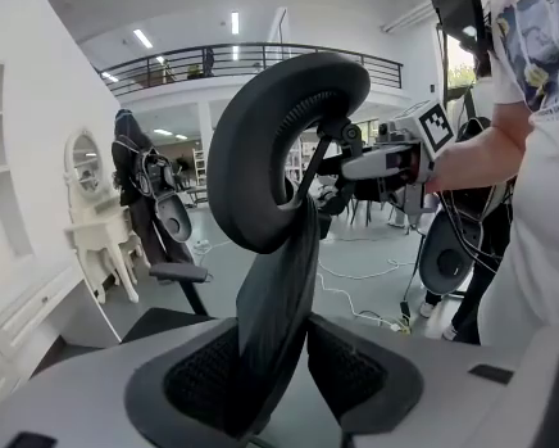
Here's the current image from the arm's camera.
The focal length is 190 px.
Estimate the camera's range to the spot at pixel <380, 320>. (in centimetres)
I'd estimate 115 centimetres.
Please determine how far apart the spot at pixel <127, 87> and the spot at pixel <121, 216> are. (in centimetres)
My estimate is 436 centimetres.
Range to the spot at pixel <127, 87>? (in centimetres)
The spot at pixel <127, 87> sits about 327 centimetres away.
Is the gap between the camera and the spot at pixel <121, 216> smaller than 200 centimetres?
yes
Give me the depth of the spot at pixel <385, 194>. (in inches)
Its depth is about 11 inches.
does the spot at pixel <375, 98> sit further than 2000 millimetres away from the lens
yes
